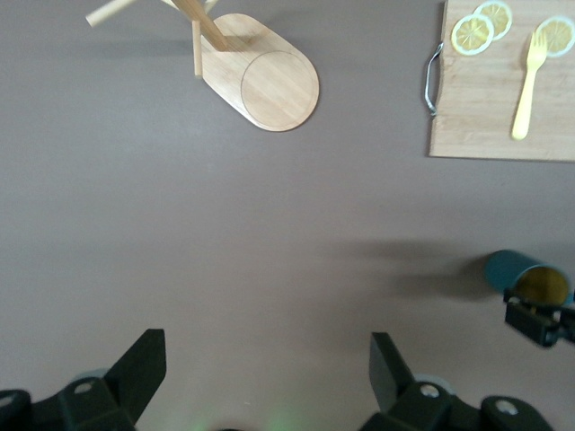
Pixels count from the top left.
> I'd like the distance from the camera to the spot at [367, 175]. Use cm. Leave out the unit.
59.5
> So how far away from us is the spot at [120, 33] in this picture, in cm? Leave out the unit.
57.9
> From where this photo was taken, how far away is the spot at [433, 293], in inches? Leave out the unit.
24.5
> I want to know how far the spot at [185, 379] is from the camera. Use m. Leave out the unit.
0.683
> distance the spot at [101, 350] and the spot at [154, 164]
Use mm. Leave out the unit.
387
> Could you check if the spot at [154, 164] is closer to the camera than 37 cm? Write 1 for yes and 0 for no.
0
